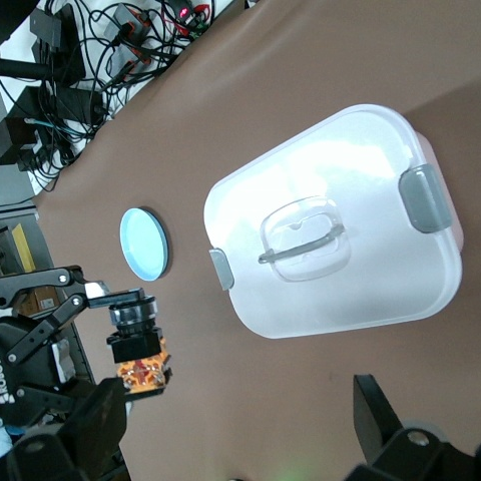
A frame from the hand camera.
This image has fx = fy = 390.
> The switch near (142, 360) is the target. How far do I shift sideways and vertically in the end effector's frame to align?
8.4 cm left / 4.9 cm down.
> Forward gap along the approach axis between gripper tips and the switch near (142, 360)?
13.6 cm.
